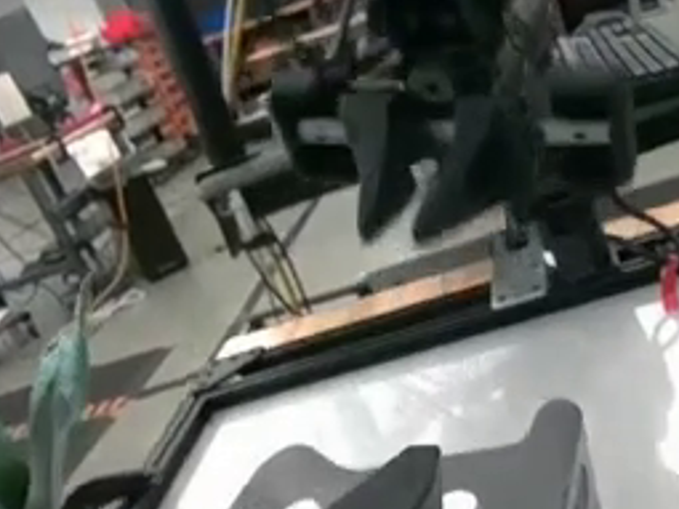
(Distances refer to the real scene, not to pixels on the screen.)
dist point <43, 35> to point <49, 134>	0.52 m.
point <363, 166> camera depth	0.43 m.
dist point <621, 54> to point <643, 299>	0.52 m.
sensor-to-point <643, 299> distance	0.68 m.
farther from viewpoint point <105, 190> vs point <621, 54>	Point <105, 190>.
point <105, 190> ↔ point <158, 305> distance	0.76 m.
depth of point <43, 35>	4.72 m.
